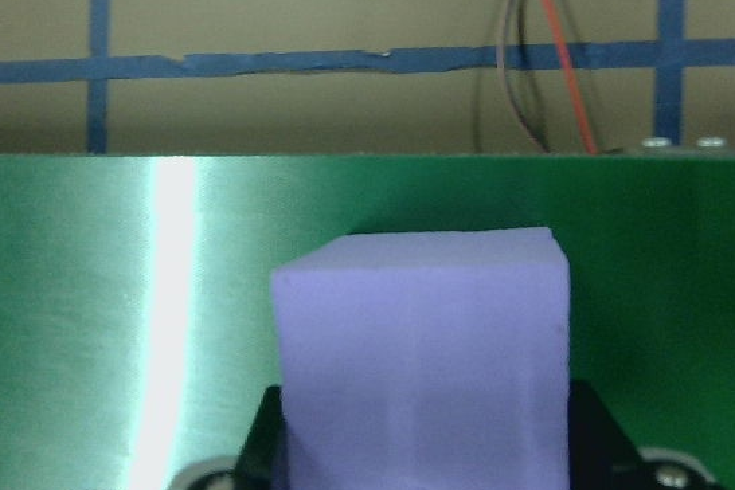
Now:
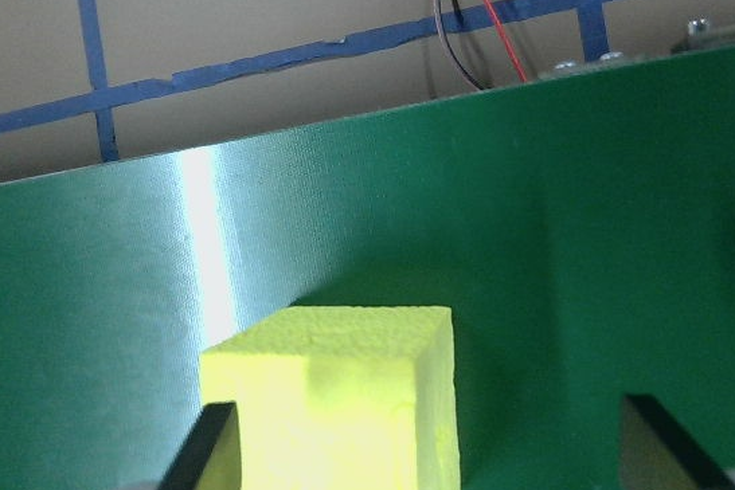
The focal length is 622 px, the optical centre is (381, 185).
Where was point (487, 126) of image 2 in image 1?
[558, 197]
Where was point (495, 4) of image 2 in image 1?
[566, 46]
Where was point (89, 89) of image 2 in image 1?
[86, 54]
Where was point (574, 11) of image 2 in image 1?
[652, 70]
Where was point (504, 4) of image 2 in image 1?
[575, 48]
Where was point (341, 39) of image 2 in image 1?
[385, 52]
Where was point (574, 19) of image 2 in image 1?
[650, 79]
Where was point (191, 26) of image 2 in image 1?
[216, 4]
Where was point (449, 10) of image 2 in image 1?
[513, 42]
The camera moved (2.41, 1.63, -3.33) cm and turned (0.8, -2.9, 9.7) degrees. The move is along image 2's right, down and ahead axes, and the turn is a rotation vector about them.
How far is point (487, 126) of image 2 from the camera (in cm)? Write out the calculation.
Match in image 1: (558, 197)
Lens distortion: small
Without the rotation = (558, 197) rotated by (-0.8, 2.9, -9.7) degrees = (593, 173)
Parallax in x = 593 − 487 = 106 px
Pixels from centre = 593 − 381 = 212 px
Depth = (focal length × move right − pixels from centre × move ahead) ÷ parallax = (622 × 2.41 − 212 × (-3.33)) ÷ 106 = (1499.02 − (-705.96)) ÷ 106 = 2204.98 ÷ 106 = 20.8 cm
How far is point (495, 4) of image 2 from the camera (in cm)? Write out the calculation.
Match in image 1: (566, 46)
Lens distortion: small
Without the rotation = (566, 46) rotated by (-0.8, 2.9, -9.7) degrees = (574, 21)
Parallax in x = 574 − 495 = 79 px
Pixels from centre = 574 − 381 = 193 px
Depth = (focal length × move right − pixels from centre × move ahead) ÷ parallax = (622 × 2.41 − 193 × (-3.33)) ÷ 79 = (1499.02 − (-642.69)) ÷ 79 = 2141.71 ÷ 79 = 27.1 cm
